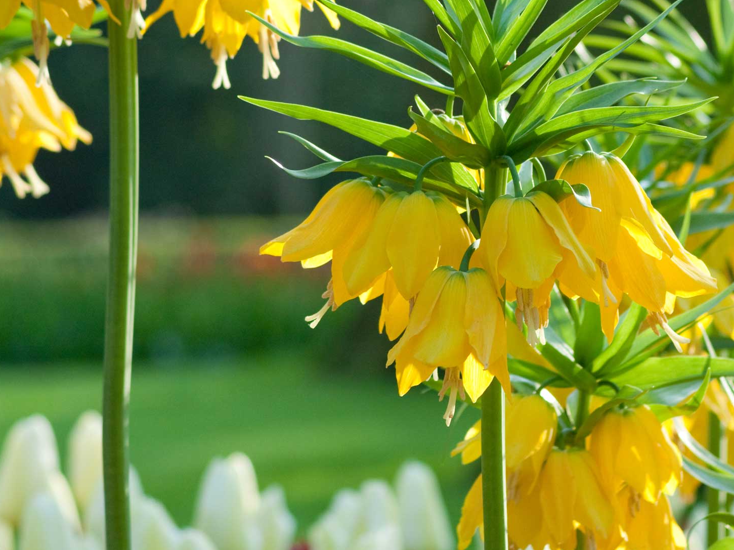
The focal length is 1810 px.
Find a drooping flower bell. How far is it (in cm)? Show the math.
Pixel: (629, 244)
Edge pixels: (577, 155), (682, 340)
Size in pixels = sqrt((682 - 577)^2 + (340 - 155)^2) = 213 px
True size: about 6.1 cm
Distance = focal length * true size / size in pixels = 1810 * 6.1 / 213 = 51.8 cm
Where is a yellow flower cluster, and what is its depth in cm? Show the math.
Pixel: (504, 266)
Edge pixels: (264, 253), (694, 257)
Size in pixels = sqrt((694 - 264)^2 + (257 - 253)^2) = 430 px
True size: about 12.2 cm
Distance = focal length * true size / size in pixels = 1810 * 12.2 / 430 = 51.4 cm
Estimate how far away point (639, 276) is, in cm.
52.1
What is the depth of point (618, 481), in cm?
56.1
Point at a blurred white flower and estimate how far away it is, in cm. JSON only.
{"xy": [423, 514], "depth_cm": 99.7}
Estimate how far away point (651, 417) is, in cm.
56.0
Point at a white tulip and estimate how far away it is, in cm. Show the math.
Pixel: (25, 465)
Edge pixels: (5, 519), (42, 415)
Size in pixels = sqrt((42 - 5)^2 + (519 - 415)^2) = 110 px
True size: about 6.0 cm
Distance = focal length * true size / size in pixels = 1810 * 6.0 / 110 = 98.7 cm
